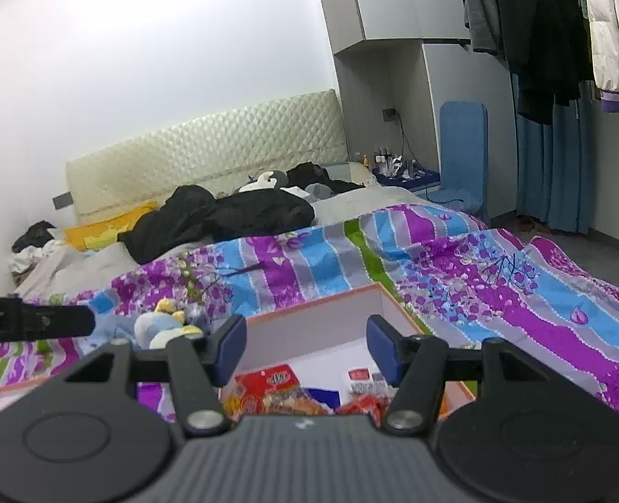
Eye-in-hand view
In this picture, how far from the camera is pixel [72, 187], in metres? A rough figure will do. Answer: 1.8 m.
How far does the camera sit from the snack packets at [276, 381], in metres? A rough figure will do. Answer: 0.5 m.
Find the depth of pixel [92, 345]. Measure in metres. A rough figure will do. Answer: 0.7 m.
